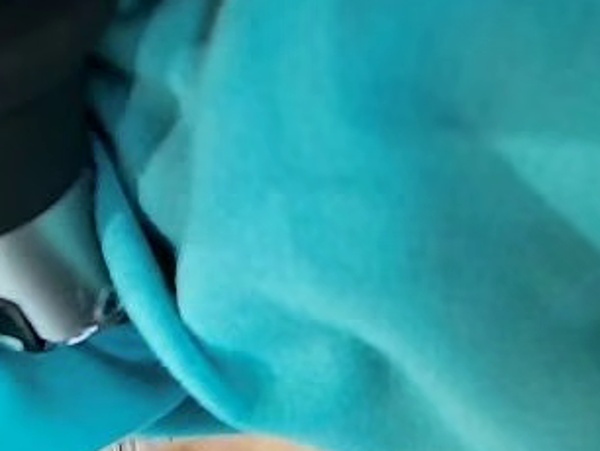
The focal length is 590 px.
- How far does the camera sit from the teal cloth near 450,142 (cm)?
= 6.6
- What's the distance to point 48,402 from the camera position (cm)?
= 8.5
- How far does the camera sit from point 363,248 (cm)?
= 6.9
- Depth to point 271,157, please. Answer in cm.
= 6.7
- What's the straight distance from point 67,424 over to the teal cloth near 450,142 (cm)?
= 6.6
- What's the length of the vector from point 412,271 to point 61,224 (cm)?
= 4.4
